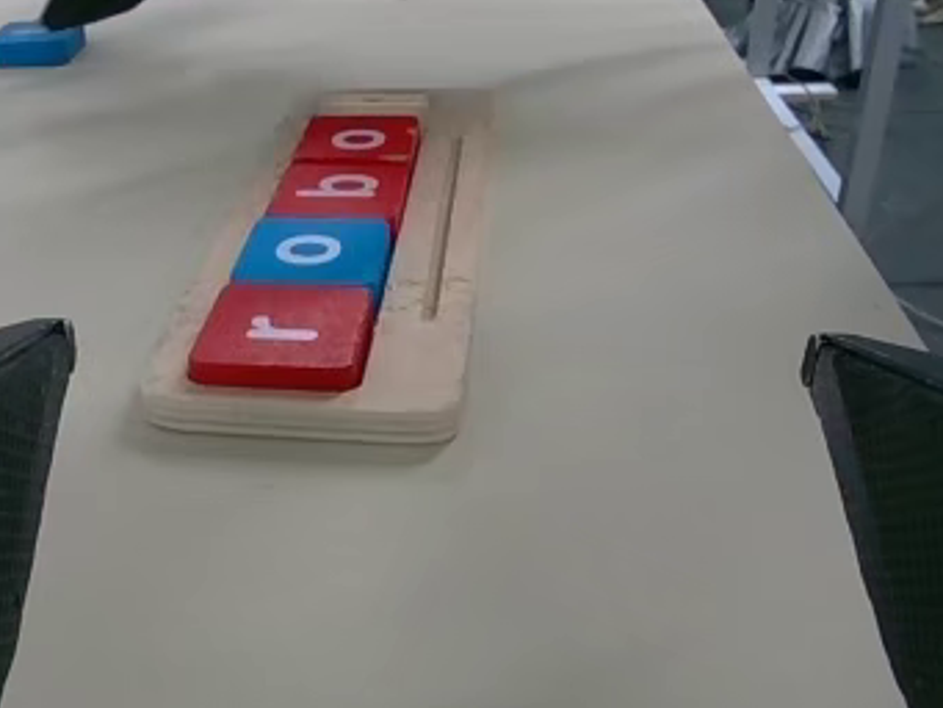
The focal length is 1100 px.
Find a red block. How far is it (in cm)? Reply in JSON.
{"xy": [297, 338], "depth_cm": 19.8}
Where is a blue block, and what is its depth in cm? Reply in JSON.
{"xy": [291, 250], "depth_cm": 22.9}
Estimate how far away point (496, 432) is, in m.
0.188
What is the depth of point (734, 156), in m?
0.280
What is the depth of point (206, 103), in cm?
32.6
